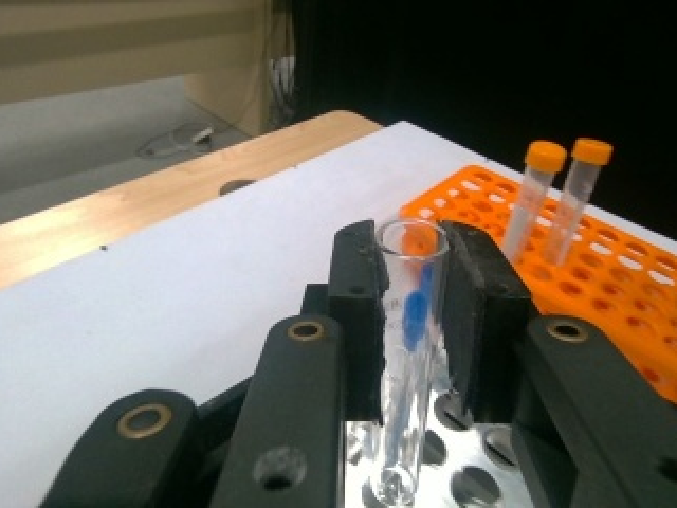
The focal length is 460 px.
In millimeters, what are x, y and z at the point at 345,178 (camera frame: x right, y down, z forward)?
(8, -76, 466)

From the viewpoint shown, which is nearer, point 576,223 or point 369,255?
point 369,255

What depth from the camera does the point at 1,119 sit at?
187.3 centimetres

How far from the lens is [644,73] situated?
89.1 centimetres

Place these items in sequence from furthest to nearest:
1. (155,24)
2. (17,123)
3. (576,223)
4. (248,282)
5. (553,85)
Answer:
(17,123) → (155,24) → (553,85) → (248,282) → (576,223)

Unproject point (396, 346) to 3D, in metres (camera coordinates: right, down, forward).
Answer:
(0.012, 0.019, 0.095)

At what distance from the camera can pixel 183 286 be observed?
329 mm

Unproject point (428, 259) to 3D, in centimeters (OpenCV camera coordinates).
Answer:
(1.7, 0.1, 8.8)

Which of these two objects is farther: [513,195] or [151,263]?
[513,195]

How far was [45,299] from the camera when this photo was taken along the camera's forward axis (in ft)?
1.011

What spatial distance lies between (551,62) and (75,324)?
1083 mm

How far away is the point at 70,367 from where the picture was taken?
0.271 m

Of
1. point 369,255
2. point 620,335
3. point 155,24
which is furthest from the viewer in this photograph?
point 155,24

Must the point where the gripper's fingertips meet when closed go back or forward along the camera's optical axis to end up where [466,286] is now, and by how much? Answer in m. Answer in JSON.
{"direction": "back", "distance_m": 0.027}

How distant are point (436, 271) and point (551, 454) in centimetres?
3.7

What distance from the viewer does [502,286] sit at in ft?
0.257

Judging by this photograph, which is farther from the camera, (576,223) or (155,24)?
(155,24)

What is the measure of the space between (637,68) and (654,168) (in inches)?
8.19

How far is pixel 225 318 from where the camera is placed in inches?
12.24

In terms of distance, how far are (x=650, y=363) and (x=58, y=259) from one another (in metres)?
0.419

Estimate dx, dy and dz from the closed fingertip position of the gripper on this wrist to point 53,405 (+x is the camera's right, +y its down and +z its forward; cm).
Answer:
(-16.8, 7.9, 14.1)

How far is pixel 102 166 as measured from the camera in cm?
175.3

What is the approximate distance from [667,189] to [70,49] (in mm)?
1607

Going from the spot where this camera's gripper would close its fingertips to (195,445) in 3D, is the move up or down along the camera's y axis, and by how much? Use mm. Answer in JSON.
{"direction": "down", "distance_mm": 22}

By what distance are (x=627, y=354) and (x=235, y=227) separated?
0.297m

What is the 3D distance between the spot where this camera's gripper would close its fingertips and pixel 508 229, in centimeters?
21.1

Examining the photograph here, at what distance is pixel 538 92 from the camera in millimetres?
1058
